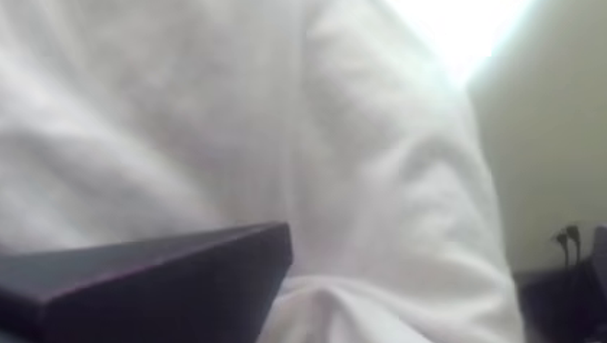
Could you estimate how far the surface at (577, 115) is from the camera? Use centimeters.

Approx. 66.7 cm.

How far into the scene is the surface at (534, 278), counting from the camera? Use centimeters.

Approx. 125.6 cm.

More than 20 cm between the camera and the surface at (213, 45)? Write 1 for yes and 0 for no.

0

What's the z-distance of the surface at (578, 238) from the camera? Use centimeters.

Approx. 106.1 cm.

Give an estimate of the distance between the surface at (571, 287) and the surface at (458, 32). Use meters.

Approx. 1.036 m.

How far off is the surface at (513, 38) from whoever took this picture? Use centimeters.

Approx. 53.3 cm.

